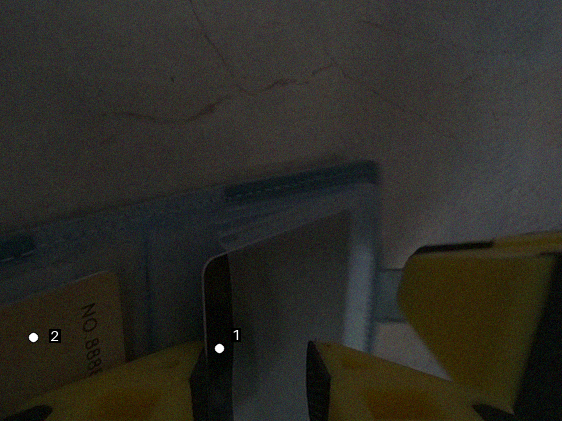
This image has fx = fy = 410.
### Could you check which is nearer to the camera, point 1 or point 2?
Point 2.

